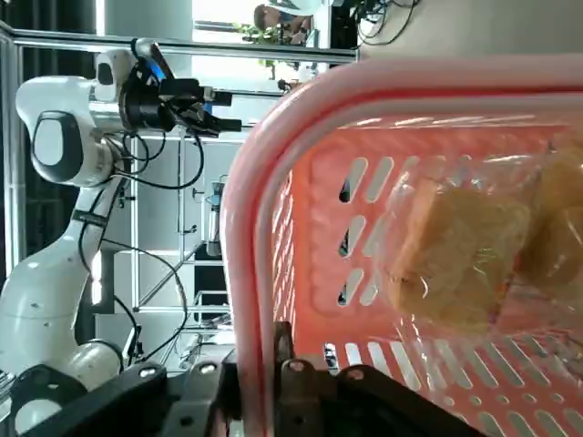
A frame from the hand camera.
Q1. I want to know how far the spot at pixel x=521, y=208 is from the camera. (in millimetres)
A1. 224

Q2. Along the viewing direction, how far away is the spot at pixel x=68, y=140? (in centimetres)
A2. 53.0

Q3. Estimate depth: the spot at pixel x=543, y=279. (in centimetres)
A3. 23.9

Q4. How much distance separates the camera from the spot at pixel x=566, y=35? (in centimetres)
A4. 38.1

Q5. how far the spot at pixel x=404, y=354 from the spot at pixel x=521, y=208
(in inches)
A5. 4.8

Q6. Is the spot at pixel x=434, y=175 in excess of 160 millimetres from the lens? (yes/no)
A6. yes

